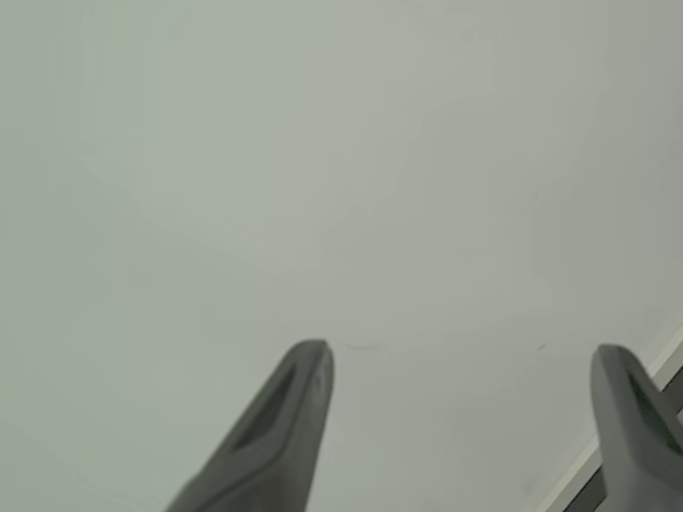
**Question:** How far away from the viewer does the point at <394, 269> sit, in meters? Roughly is fine. Leave out the unit.
**Answer:** 0.63

**Question:** Need depth of the point at <577, 270> from the camera. Report lengths in meters. Roughly is fine. Leave out the unit.
**Answer:** 0.62

**Question:** Which one is less deep in the scene, the point at <553, 505> or the point at <305, 116>?
**Answer:** point at <305, 116>

